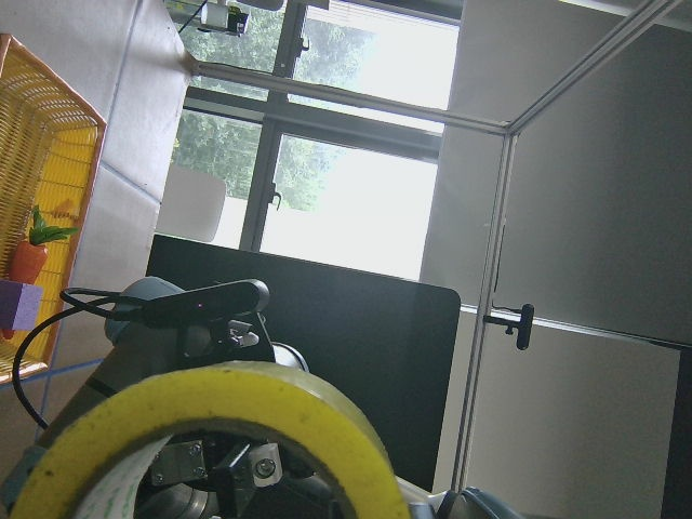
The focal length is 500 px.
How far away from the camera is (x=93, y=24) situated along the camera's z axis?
85.0 cm

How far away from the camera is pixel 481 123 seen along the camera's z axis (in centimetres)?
142.0

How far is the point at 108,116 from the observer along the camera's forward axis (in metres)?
0.97

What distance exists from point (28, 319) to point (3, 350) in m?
0.08

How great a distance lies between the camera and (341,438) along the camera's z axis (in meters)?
0.09

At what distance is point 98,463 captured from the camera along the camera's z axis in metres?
0.09

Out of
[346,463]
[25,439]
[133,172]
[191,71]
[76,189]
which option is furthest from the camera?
[191,71]

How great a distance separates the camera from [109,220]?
1.06m

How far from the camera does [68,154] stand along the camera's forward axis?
78.3 centimetres

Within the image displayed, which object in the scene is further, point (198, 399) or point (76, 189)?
point (76, 189)

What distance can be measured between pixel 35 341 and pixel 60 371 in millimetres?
215

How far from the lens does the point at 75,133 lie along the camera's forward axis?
787 mm

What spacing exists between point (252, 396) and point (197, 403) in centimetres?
1.1

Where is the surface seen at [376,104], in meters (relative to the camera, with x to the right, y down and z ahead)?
(0.082, -0.428, 1.363)

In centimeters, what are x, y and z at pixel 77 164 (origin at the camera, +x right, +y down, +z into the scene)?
(-42.3, -15.3, 78.9)

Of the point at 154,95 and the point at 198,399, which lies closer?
the point at 198,399

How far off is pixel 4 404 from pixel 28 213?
304 millimetres

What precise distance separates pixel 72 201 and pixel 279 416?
81.7 centimetres

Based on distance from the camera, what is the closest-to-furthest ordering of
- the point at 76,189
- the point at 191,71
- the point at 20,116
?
the point at 20,116 → the point at 76,189 → the point at 191,71

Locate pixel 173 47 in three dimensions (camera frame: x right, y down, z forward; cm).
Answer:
(-43.2, -53.8, 125.5)

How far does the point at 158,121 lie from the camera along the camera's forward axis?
4.094 feet

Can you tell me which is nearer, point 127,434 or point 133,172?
point 127,434

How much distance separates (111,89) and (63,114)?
9.66 inches
